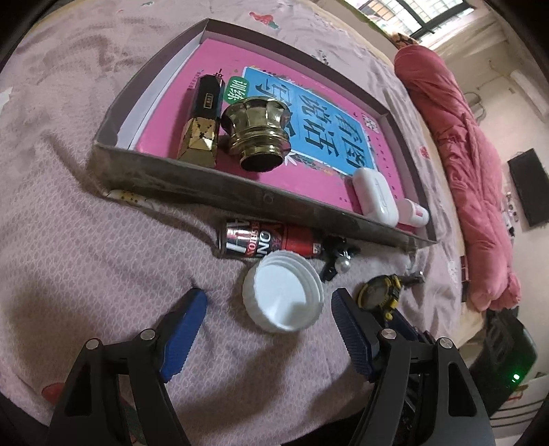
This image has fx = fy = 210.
Estimate how far from the lens pixel 363,299 is. No need to be exact.

6 in.

Is the gap between the camera and pixel 151,152 smaller than 3 in?

Nope.

i need the depth for pixel 345,63
No need to be exact.

14 in.

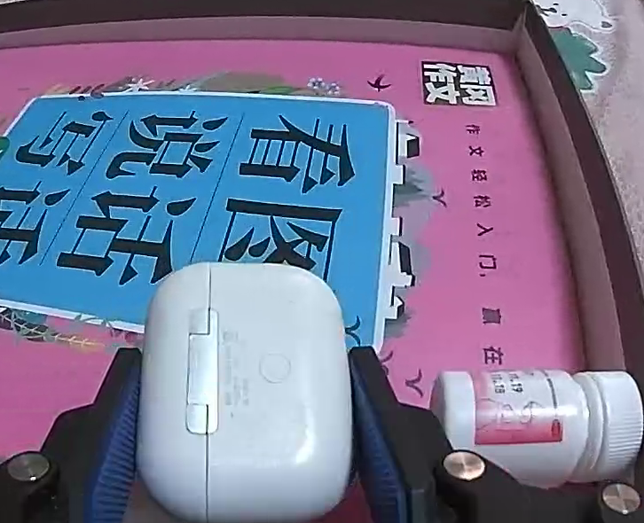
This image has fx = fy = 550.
Estimate how far from the lens pixel 524,284 is. No need to be exact.

6 in.

Is the gap between the camera and pixel 120,393 smaller than 7 in?

Yep.

i need the depth for pixel 149,384
No need to be exact.

4 in.

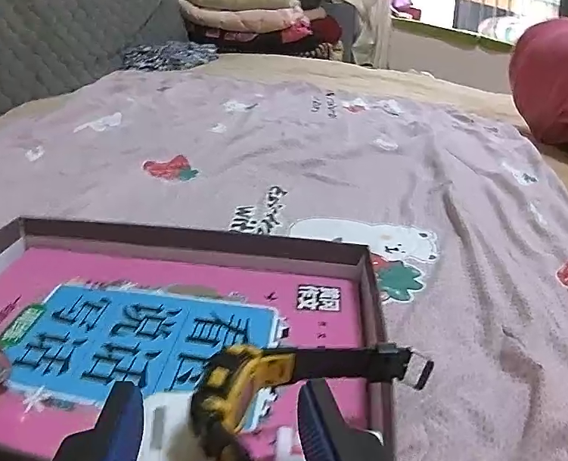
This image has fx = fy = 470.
Estimate how far from the lens pixel 432,51 is. No need to be exact.

105 in.

Is the gap between the camera and pixel 507,310 smaller than 30 in?

Yep.

i need the depth for pixel 49,276
No need to be exact.

13 in.

